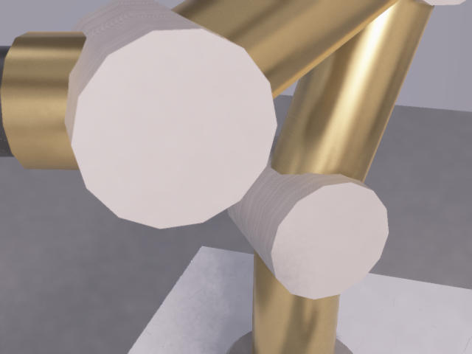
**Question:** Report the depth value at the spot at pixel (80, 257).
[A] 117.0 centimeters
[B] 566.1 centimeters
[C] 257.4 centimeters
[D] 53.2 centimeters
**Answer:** [C] 257.4 centimeters

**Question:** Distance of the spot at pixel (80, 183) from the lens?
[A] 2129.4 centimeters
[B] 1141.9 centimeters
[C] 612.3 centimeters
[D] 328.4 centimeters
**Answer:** [D] 328.4 centimeters

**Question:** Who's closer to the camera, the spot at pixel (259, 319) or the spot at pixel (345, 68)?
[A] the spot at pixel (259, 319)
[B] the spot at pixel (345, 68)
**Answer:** [B] the spot at pixel (345, 68)

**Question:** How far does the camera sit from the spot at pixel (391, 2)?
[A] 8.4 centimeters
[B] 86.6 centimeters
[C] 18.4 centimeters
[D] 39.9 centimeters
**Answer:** [D] 39.9 centimeters

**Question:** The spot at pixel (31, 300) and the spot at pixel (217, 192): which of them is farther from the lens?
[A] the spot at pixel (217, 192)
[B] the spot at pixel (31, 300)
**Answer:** [B] the spot at pixel (31, 300)

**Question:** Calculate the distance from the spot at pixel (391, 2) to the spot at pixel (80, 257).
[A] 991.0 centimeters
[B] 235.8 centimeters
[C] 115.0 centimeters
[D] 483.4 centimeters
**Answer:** [B] 235.8 centimeters

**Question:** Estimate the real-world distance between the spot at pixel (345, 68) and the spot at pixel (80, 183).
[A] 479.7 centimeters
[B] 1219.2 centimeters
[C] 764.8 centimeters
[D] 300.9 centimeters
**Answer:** [D] 300.9 centimeters

